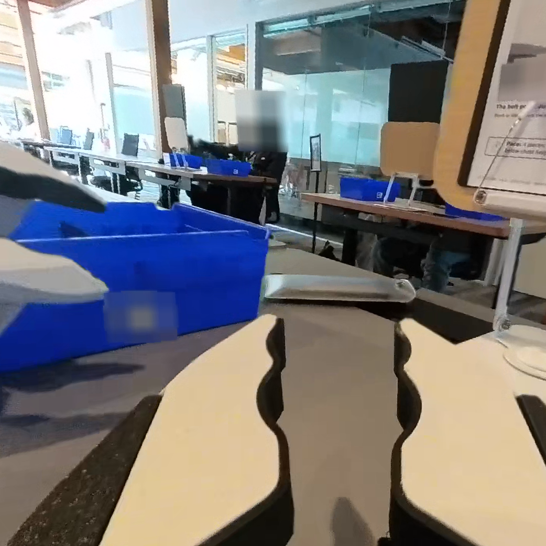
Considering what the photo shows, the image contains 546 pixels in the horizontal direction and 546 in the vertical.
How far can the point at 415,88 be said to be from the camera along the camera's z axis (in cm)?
196.6

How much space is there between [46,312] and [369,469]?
0.277 m

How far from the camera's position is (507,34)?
1.326 feet

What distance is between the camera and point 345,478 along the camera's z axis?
0.232m

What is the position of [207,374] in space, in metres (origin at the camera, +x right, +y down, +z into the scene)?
(-0.014, 0.025, 0.100)

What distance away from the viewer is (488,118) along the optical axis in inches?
16.31

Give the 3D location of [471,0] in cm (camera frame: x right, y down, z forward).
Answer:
(19.8, -25.3, 43.9)

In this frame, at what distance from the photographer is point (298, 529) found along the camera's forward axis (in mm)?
197

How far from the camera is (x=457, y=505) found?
0.058 metres

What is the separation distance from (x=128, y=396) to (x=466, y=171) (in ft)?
1.239

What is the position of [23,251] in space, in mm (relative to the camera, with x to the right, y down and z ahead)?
(-106, -4, 214)

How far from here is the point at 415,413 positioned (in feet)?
0.270

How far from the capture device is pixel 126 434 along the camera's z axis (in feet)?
0.273

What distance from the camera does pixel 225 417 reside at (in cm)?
8.5
